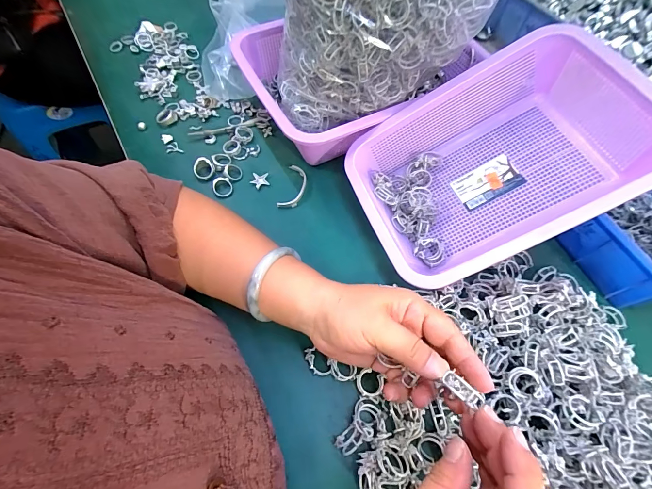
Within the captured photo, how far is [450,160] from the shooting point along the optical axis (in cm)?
39.8

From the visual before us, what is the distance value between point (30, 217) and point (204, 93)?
1.204 ft

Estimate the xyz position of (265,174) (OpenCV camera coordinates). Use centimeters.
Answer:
(-7.8, -8.9, 41.7)

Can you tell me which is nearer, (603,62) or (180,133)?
(603,62)

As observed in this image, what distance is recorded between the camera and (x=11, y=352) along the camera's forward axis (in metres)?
0.149

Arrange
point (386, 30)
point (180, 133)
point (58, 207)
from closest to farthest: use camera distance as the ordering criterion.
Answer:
point (58, 207) → point (386, 30) → point (180, 133)

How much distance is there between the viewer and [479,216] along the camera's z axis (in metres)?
0.372

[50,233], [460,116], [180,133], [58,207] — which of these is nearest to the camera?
[50,233]

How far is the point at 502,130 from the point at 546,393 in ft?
0.935

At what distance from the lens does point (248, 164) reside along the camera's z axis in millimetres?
429

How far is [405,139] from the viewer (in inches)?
15.27

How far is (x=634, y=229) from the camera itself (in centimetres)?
38.2

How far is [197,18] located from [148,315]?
1.793 ft

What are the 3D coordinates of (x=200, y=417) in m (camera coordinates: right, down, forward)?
(-0.077, 0.107, 0.202)

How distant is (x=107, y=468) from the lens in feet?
0.522

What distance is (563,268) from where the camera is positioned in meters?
0.380

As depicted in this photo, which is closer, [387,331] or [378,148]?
[387,331]

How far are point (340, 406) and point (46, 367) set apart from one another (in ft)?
0.744

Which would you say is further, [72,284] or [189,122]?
[189,122]

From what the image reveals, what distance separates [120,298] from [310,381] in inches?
7.21

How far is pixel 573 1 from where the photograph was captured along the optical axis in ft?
1.831

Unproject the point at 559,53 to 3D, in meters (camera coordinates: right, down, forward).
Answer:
(0.240, -0.197, 0.338)

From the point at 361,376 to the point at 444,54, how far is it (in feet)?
1.066
